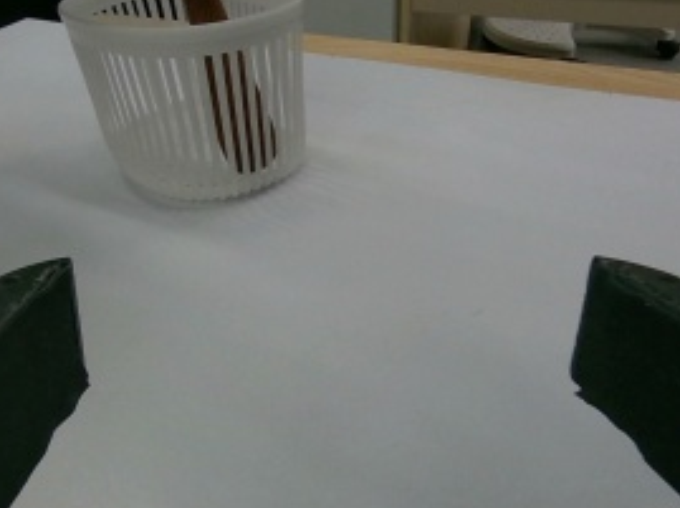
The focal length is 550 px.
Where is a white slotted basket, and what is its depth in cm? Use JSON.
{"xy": [203, 140], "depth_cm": 27.0}
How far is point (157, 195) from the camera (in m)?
0.308
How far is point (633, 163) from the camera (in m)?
0.286
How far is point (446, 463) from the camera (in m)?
0.170
